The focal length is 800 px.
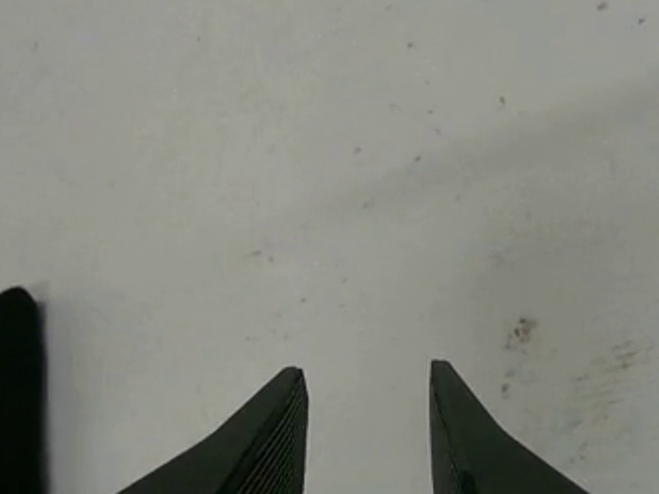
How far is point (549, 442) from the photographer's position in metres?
0.22

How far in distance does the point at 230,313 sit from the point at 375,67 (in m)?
0.11

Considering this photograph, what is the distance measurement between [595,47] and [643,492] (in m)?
0.14

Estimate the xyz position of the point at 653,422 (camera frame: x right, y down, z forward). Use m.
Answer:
(0.088, 0.048, 0.208)

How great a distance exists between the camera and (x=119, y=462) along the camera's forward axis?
1.060 ft

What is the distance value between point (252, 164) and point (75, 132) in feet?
0.42

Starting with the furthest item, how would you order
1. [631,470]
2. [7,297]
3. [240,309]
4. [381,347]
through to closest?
[7,297] → [240,309] → [381,347] → [631,470]

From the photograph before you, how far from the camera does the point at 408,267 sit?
0.884 ft

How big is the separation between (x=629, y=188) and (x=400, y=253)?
8.0cm

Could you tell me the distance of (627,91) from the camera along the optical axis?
0.24 m

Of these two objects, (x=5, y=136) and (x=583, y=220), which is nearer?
(x=583, y=220)

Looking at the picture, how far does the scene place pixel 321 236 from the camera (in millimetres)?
296

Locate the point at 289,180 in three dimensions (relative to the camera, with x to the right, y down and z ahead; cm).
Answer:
(-1.5, -2.6, 31.3)

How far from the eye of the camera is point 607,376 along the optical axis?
0.719 feet

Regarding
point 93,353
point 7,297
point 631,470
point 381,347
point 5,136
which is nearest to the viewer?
point 631,470

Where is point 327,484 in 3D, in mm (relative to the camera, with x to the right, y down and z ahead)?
(-1, 80, 263)

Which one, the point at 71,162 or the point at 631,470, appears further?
the point at 71,162

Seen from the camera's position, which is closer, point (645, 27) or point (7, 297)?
point (645, 27)

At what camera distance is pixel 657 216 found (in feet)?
0.73

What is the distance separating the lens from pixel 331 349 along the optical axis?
278 mm

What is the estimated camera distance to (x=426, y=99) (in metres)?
0.29

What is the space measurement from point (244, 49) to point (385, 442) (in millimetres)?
186

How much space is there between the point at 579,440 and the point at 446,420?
0.403ft
